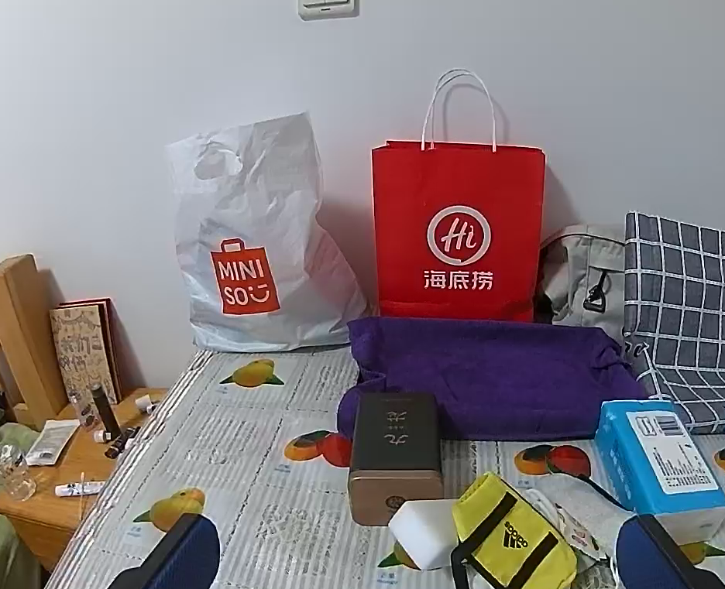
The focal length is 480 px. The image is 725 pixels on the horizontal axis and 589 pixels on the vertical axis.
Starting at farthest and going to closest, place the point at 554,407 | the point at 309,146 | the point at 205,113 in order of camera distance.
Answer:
the point at 205,113 > the point at 309,146 > the point at 554,407

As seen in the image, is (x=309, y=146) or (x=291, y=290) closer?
(x=309, y=146)

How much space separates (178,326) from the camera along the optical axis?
0.883 m

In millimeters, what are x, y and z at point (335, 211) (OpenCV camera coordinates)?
(-46, -135, 767)

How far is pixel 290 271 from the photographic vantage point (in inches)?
23.25

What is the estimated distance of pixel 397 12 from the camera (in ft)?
2.075

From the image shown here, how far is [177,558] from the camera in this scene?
82mm

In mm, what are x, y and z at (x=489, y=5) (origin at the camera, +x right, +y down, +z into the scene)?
(171, -450, 610)

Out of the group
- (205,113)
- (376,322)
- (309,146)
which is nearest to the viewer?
(309,146)

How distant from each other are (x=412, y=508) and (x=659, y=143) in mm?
691

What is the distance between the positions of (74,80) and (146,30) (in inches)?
6.94

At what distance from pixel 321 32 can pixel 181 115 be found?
0.263m

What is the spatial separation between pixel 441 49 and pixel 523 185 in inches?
9.97

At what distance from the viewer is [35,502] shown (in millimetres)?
627

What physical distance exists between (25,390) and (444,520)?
0.962m

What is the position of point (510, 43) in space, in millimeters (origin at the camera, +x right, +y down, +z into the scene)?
(206, -392, 629)

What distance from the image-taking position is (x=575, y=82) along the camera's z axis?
2.086 ft

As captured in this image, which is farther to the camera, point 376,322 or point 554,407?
point 376,322

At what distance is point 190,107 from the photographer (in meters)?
0.721

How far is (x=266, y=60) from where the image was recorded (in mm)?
682

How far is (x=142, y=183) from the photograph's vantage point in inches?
30.72

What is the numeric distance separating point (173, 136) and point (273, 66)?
0.205 m

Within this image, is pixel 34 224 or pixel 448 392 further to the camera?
pixel 34 224
